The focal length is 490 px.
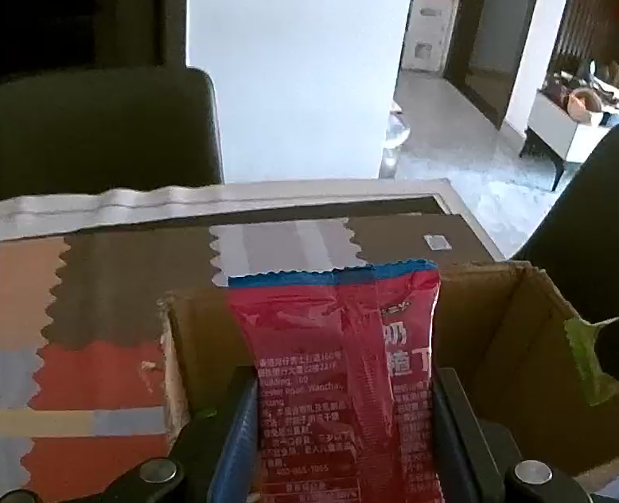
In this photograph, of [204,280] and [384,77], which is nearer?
[204,280]

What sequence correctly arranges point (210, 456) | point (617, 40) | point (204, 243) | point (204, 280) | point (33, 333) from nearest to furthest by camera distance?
point (210, 456), point (33, 333), point (204, 280), point (204, 243), point (617, 40)

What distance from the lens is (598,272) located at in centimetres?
70.0

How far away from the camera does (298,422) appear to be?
115 millimetres

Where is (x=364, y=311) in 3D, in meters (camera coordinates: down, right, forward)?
(0.015, 0.014, 0.121)

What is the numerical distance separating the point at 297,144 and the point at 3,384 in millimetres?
1200

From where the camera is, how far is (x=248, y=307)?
124 mm

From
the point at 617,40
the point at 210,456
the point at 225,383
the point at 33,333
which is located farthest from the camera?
the point at 617,40

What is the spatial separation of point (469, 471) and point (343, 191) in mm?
569

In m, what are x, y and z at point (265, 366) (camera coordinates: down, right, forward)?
(0.028, -0.011, 0.118)

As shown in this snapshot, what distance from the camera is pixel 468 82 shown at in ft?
10.890

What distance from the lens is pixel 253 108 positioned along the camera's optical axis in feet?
4.412

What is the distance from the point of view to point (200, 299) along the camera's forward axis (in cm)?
25.2

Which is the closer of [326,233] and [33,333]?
[33,333]

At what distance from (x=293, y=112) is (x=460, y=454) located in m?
1.369

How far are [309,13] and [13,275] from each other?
3.407 ft

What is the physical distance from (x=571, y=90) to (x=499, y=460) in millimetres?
2450

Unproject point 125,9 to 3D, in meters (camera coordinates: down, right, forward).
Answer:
(-0.719, -0.560, 1.262)

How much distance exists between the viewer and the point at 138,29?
128.9 centimetres

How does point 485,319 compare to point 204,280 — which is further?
point 204,280

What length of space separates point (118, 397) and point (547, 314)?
328 mm

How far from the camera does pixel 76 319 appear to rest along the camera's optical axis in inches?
16.69

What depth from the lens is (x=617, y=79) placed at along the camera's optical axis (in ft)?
6.886
